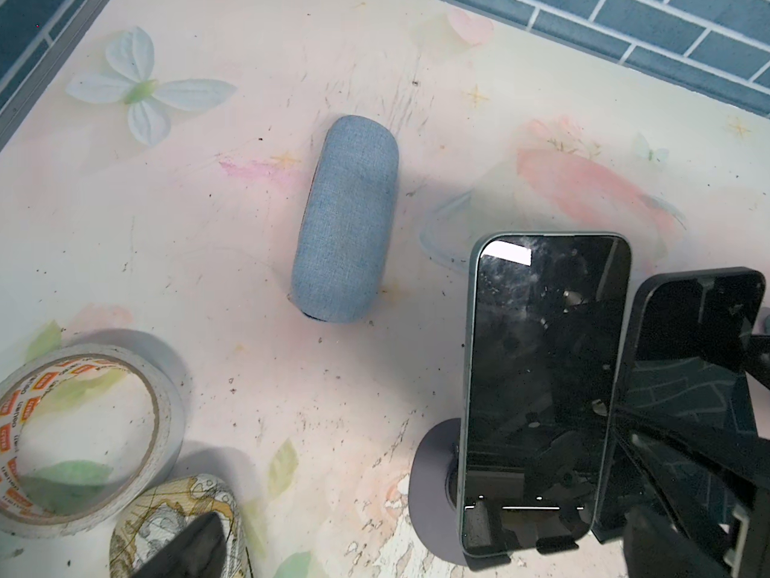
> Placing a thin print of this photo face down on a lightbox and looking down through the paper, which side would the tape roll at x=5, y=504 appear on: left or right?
right
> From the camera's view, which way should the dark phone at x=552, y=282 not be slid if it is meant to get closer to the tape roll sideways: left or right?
right
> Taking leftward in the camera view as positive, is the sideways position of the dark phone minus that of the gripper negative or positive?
negative
